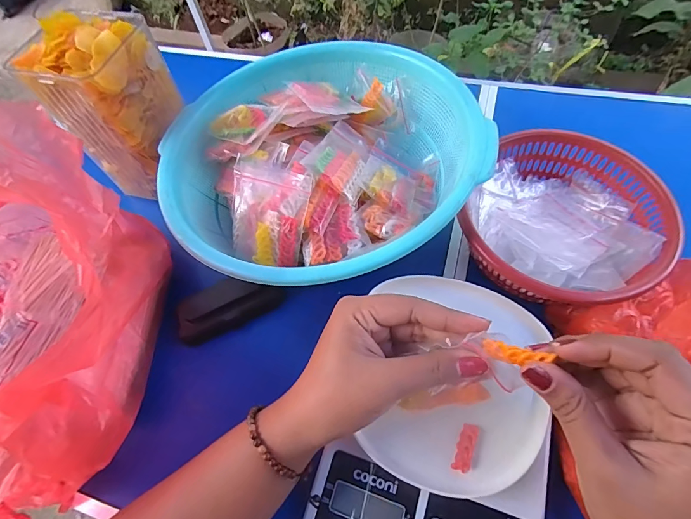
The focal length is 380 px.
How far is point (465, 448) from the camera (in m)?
0.26
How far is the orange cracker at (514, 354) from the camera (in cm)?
21.3
